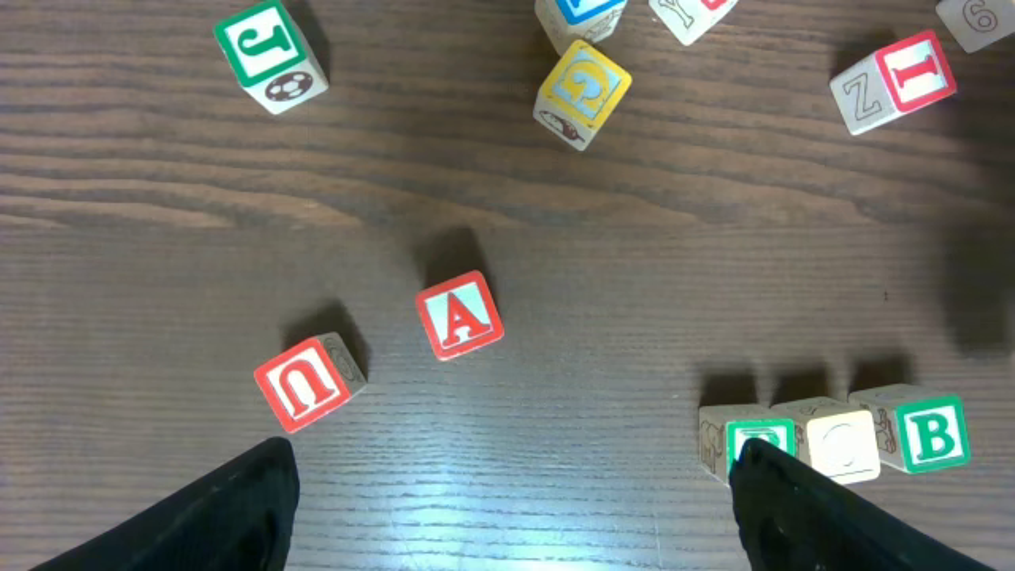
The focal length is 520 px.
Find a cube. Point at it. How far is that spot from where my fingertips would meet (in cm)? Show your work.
Where the fingertips would meet: pixel (506, 468), depth ≈ 9.5 cm
Cube: pixel (900, 78), depth ≈ 22.3 cm
Forward = object depth − fingertip depth = 22.3 − 9.5 = 12.8 cm
Right of the fingertips ≈ 17.1 cm
Down from the fingertips ≈ -12.5 cm
Total distance = √(forward² + right² + down²) = √(12.8² + 17.1² + (-12.5)²) = 24.7 cm
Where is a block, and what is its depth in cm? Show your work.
Location: (262, 42)
Edge pixels: (237, 75), (304, 40)
Size in the image = √((304 − 237)² + (75 − 40)²) = 76 px
Physical size ≈ 3.1 cm
Distance from the camera = focal length × physical size ÷ size in the image = 520 × 3.1 ÷ 76 = 21.2 cm
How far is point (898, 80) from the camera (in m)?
0.22
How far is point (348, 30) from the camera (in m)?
0.24
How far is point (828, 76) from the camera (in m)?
0.25
